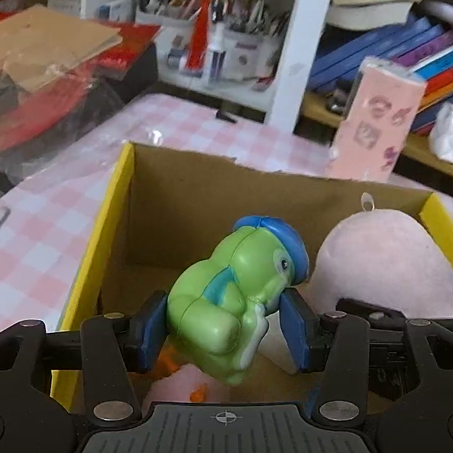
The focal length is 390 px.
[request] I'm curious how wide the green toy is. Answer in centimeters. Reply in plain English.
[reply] The green toy is approximately 3.6 cm in width.
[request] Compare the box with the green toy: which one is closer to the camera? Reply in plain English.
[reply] When the box and the green toy are compared by distance to the camera, the closer is the green toy.
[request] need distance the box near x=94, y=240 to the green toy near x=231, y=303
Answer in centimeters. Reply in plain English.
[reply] Taking depth into account, the box and the green toy are 7.7 cm apart.
